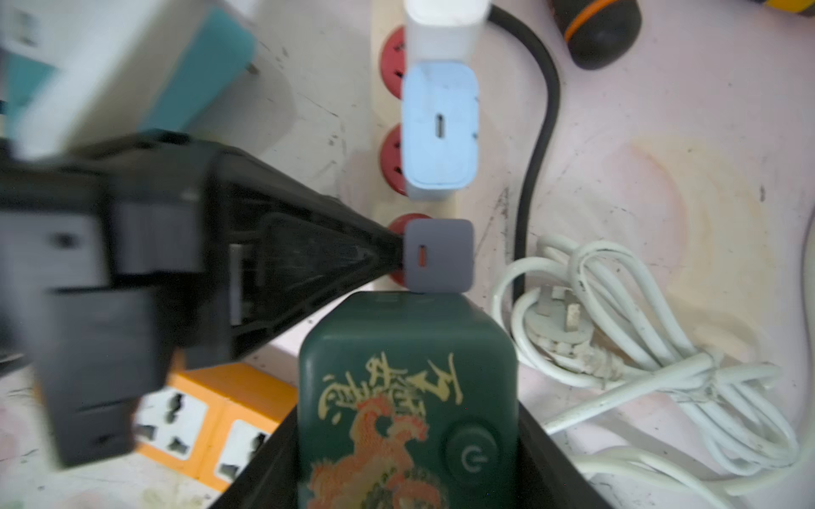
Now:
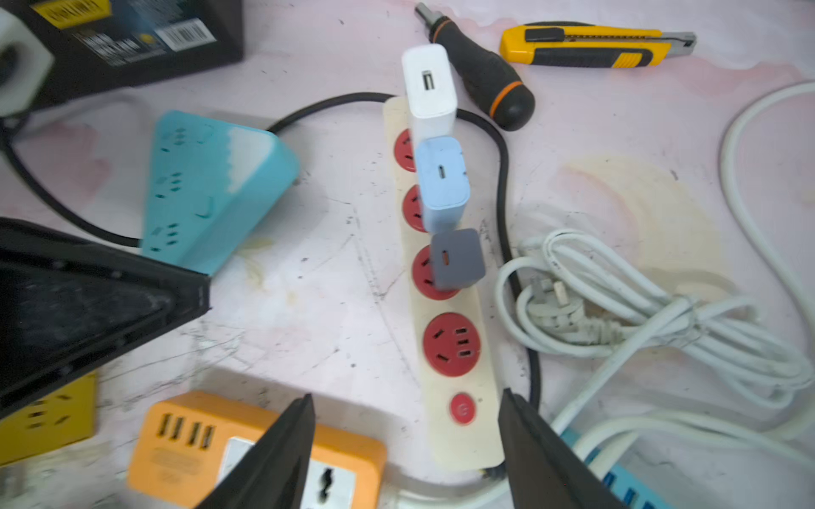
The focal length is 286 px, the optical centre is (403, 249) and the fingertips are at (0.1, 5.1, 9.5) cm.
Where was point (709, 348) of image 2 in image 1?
[708, 413]
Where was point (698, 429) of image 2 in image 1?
[652, 469]
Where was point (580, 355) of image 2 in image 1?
[565, 382]
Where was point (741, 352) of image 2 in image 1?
[740, 426]
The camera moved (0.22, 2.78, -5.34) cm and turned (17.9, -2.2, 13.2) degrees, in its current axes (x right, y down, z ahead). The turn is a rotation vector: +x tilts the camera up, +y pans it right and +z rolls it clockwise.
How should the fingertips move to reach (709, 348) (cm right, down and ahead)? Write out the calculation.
Match in image 1: (708, 413)
Lens distortion: small
Without the rotation = (708, 413) rotated by (-17.9, 2.2, -13.2) degrees = (861, 466)
Disparity in x = 861 − 709 = 152 px
Pixels from centre = 861 − 403 = 458 px
Depth = (focal length × move right − pixels from centre × move ahead) / disparity = (286 × 0.22 − 458 × (-5.34)) / 152 = (62.92 − (-2445.72)) / 152 = 2508.64 / 152 = 16.5 cm
Right of the camera ≈ 17.8 cm
Down from the camera ≈ 5.4 cm
Offset = (right, down, depth) − fingertips = (17.8, 5.4, 16.5) − (0.1, 5.1, 9.5) = (17.7, 0.3, 7.0) cm
Between the fingers? no
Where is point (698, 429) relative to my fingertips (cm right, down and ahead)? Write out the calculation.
Match in image 1: (652, 469)
Lens distortion: small
Without the rotation = (652, 469) rotated by (-17.9, 2.2, -13.2) degrees = (840, 575)
Disparity in y = 575 − 429 = 146 px
Pixels from centre = 575 − 249 = 326 px
Depth = (focal length × move down − pixels from centre × move ahead) / disparity = (286 × 2.78 − 326 × (-5.34)) / 146 = (795.08 − (-1740.84)) / 146 = 2535.92 / 146 = 17.4 cm
Right of the camera ≈ 18.1 cm
Down from the camera ≈ 10.3 cm
Offset = (right, down, depth) − fingertips = (18.1, 10.3, 17.4) − (0.1, 5.1, 9.5) = (18.0, 5.2, 7.9) cm
Between the fingers? no
